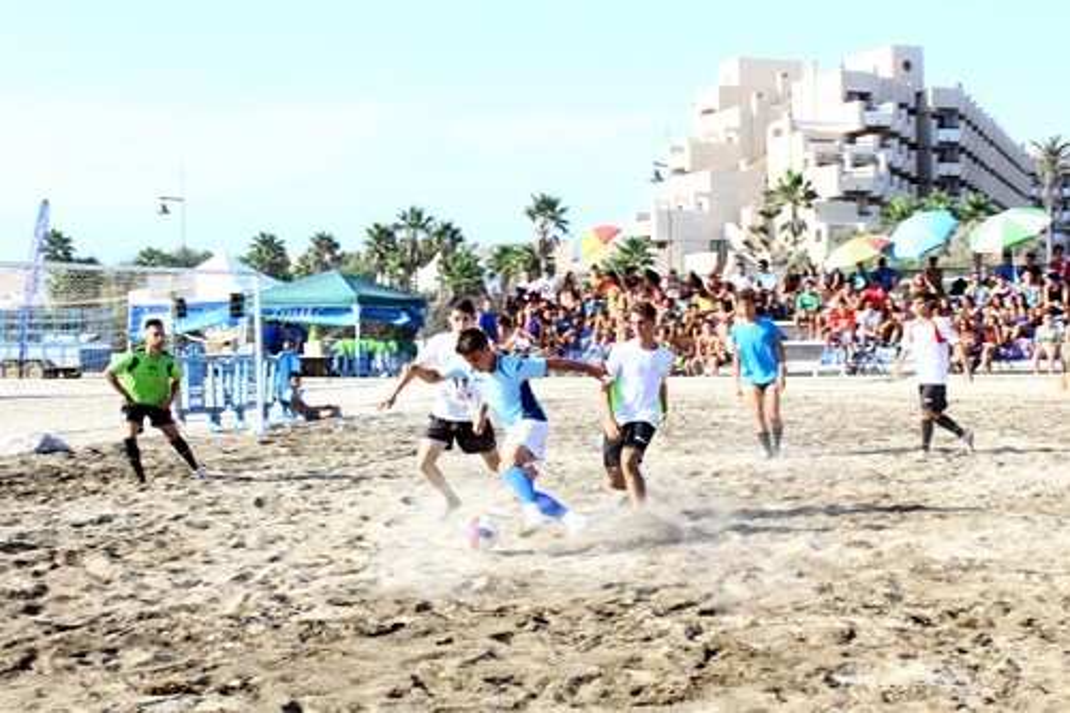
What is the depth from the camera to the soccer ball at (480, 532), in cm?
743.4
